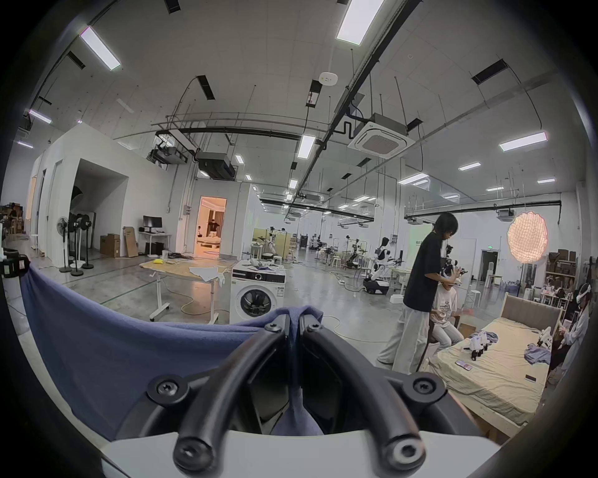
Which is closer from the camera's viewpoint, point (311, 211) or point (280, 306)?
point (280, 306)

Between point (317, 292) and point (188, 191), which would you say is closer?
point (317, 292)

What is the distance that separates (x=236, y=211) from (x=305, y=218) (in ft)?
10.751

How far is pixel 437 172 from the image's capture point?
20.667 ft

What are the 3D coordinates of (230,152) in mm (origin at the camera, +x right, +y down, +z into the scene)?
(-3338, -4208, 7517)

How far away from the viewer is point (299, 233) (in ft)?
27.306

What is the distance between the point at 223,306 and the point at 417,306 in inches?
103.12

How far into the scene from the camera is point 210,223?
21.895 ft

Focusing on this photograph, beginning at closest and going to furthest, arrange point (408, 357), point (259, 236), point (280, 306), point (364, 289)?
point (408, 357)
point (280, 306)
point (364, 289)
point (259, 236)

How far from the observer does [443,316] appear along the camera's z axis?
1323 mm

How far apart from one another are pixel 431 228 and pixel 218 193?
23.841 feet

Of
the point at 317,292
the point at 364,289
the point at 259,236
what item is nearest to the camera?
the point at 317,292

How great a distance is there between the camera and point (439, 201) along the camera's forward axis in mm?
8245

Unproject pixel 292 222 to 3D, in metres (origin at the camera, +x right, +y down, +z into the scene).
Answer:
(-0.306, -0.825, 8.247)

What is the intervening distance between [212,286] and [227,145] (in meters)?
7.615

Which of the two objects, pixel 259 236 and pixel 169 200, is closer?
pixel 169 200

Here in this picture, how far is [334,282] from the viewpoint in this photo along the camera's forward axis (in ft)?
17.521

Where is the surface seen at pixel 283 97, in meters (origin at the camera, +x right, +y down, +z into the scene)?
(-0.469, -4.188, 4.123)

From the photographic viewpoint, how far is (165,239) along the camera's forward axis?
5.106 metres

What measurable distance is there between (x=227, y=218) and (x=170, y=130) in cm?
385.6

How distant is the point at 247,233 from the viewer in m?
6.914

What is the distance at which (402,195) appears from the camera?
6425 millimetres

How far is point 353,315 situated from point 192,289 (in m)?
3.049
